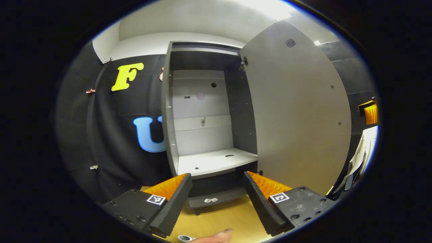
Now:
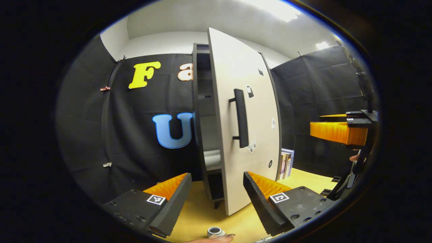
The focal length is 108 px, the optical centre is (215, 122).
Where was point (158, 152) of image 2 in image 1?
[139, 156]
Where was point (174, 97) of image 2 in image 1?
[155, 99]
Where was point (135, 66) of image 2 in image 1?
[119, 68]
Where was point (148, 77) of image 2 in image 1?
[130, 79]
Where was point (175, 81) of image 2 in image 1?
[157, 82]
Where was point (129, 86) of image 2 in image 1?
[112, 88]
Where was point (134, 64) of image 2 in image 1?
[118, 66]
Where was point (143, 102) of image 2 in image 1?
[125, 104]
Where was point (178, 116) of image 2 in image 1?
[158, 118]
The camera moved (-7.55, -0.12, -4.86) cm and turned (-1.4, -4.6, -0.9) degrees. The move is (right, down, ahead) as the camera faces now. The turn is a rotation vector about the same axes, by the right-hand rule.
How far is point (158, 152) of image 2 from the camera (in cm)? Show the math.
Match in image 1: (139, 156)
Lens distortion: too large to triangulate
Depth ≈ 75.2 cm
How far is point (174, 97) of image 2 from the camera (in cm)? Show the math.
Match in image 1: (155, 99)
Lens distortion: too large to triangulate
Depth ≈ 83.0 cm
